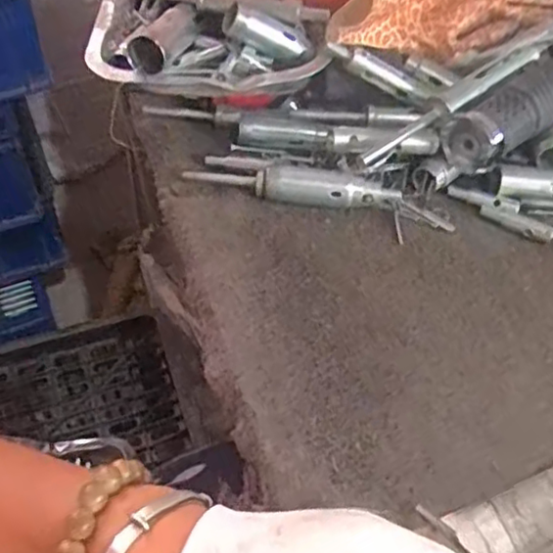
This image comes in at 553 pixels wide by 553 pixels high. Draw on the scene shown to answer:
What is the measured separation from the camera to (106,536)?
0.857ft

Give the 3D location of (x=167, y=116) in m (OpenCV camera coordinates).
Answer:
(-0.086, -0.126, 0.514)

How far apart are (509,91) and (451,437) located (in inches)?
9.99

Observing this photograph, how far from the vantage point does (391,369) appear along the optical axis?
0.382 m

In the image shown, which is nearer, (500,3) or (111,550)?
(111,550)

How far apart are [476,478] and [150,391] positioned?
484 millimetres

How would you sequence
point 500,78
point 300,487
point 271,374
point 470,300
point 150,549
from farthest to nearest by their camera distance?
point 500,78, point 470,300, point 271,374, point 300,487, point 150,549

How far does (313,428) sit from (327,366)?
4.2 cm

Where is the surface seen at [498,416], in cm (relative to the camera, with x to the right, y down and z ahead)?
(12.5, 7.9, 36.8)

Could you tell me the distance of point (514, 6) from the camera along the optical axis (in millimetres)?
505

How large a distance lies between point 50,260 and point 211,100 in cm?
56.6

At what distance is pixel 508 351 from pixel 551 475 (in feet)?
0.259

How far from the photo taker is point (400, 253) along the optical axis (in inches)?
17.64

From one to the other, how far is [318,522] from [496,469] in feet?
0.400

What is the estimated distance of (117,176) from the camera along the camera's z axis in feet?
4.456

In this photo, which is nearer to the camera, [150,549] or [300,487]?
[150,549]

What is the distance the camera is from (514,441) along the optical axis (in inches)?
14.09

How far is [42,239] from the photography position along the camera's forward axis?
93.6 centimetres

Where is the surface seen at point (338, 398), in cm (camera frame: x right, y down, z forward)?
(3.4, 6.9, 36.4)

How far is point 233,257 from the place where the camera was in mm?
426

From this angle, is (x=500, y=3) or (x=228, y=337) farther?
(x=500, y=3)

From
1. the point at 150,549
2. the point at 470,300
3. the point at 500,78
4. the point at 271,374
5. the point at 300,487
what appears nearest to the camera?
the point at 150,549

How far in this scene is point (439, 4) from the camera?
52.1 centimetres
